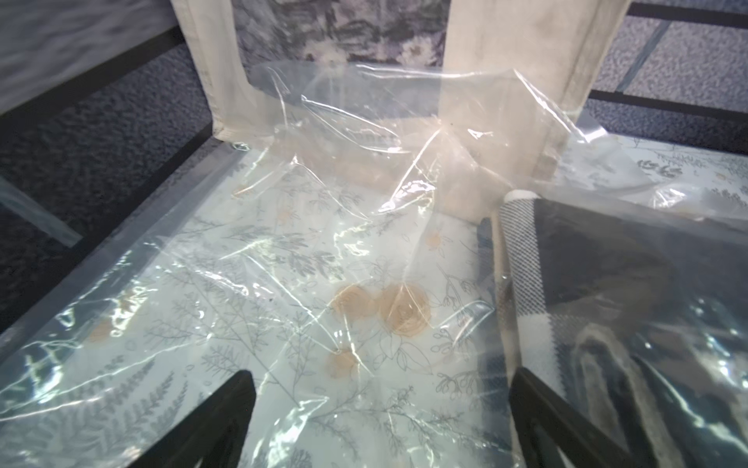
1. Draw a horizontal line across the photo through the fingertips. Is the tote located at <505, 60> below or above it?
In the photo, the tote located at <505, 60> is above the fingertips.
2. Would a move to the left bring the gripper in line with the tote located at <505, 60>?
No
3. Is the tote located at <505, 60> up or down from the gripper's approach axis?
Move the gripper up.
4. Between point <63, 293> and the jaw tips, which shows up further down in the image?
The jaw tips are further down in the image.
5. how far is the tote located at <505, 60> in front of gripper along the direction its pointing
0.118 meters more.
